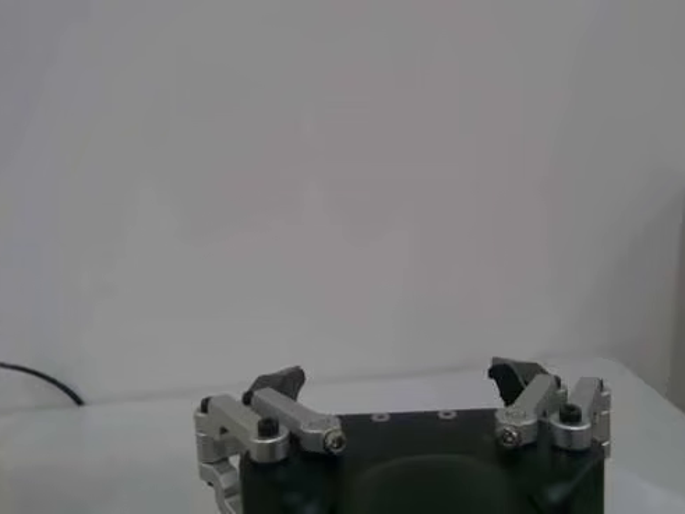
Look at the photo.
- What distance is the point at (345, 273) from the camera at?
Options: 25.2 cm | 16.4 cm | 59.6 cm | 38.8 cm
- 59.6 cm
- Report the depth value at the point at (401, 197).
Options: 26.9 cm | 39.2 cm | 57.2 cm | 83.3 cm
- 57.2 cm
- Which is further into the scene, the point at (101, 354) or the point at (631, 189)?
Options: the point at (631, 189) | the point at (101, 354)
- the point at (101, 354)
- What is the distance between the point at (401, 197) and the point at (223, 73), measured point to point?
Options: 44.9 cm | 77.0 cm | 26.1 cm
- 26.1 cm
- How far away from the viewer does the point at (374, 187) sit?
Options: 57.3 cm | 115.5 cm | 232.9 cm
- 57.3 cm
- I'm wondering how far the point at (374, 187) is from the point at (345, 273).
Options: 18.4 cm | 11.5 cm
- 11.5 cm
- What distance separates the point at (207, 115) from the point at (101, 354)?
Options: 58.7 cm | 35.5 cm
- 35.5 cm
